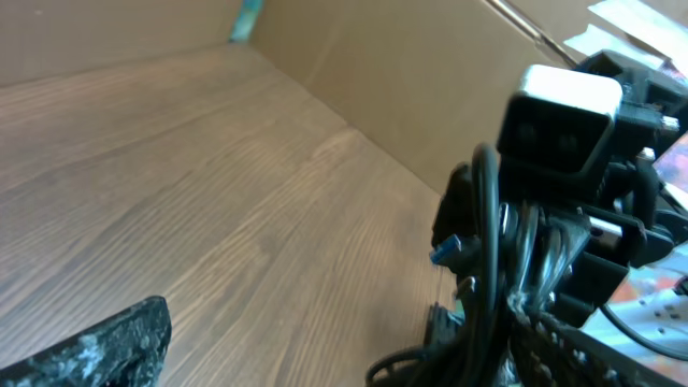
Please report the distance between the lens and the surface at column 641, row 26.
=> 67 centimetres
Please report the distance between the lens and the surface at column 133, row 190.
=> 49 centimetres
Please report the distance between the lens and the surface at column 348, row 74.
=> 92 centimetres
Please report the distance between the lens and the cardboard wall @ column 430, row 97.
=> 87 centimetres
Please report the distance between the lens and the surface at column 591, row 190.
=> 18 centimetres
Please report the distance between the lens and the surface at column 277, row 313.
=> 49 centimetres
